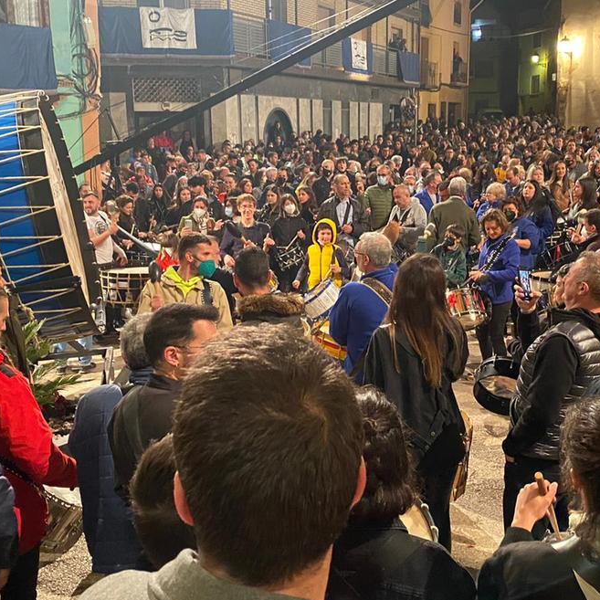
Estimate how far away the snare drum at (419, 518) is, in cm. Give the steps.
Endpoints: (411, 505), (436, 542)
Real span ≈ 9.9 cm
Apparent span = sqrt((436 - 411)^2 + (542 - 505)^2) = 45 px
Focal length ≈ 780 px
Depth = focal length * real span / apparent span = 780 * 9.9 / 45 = 171.6 cm
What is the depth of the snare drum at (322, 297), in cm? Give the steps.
Endpoints: (336, 280), (307, 318)
Real span ≈ 27.1 cm
Apparent span = sqrt((336 - 307)^2 + (318 - 280)^2) = 48 px
Depth = focal length * real span / apparent span = 780 * 27.1 / 48 = 440.4 cm
